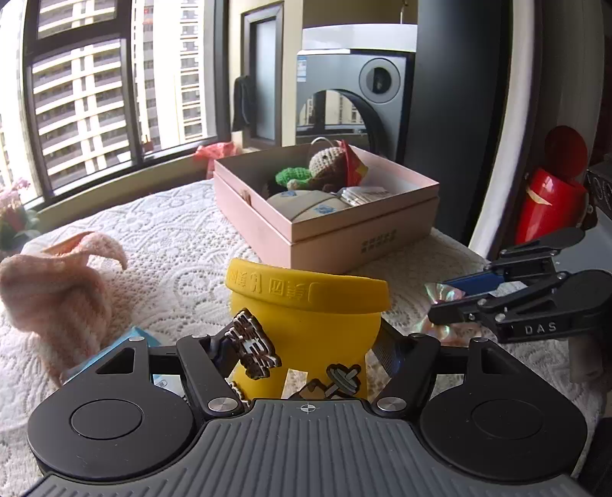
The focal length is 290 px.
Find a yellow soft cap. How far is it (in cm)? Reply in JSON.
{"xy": [317, 292], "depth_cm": 9.2}
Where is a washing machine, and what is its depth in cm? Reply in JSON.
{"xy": [355, 71], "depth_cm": 99.6}
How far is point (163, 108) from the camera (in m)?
1.607
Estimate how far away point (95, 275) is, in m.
0.184
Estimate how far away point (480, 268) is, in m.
0.291
